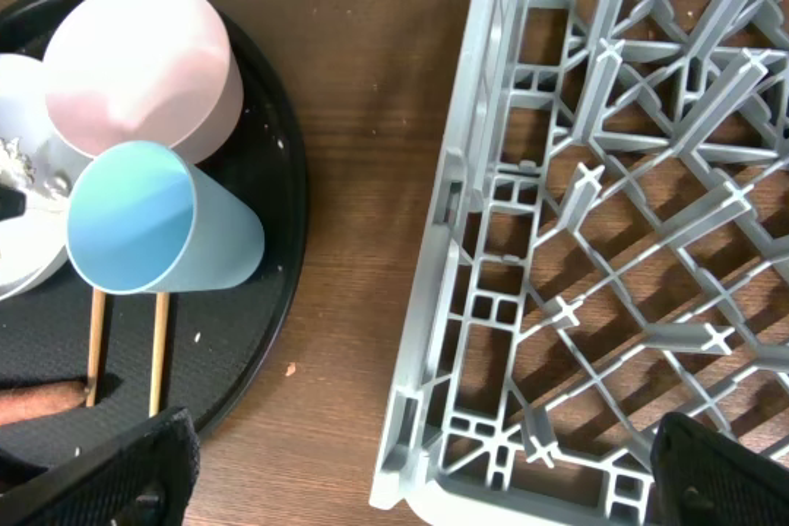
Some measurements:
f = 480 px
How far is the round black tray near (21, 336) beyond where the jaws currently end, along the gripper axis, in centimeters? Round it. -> 21 centimeters
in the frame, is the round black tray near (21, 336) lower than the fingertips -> No
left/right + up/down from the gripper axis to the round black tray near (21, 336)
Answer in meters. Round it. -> Left: 0.28 meters and down: 0.12 meters
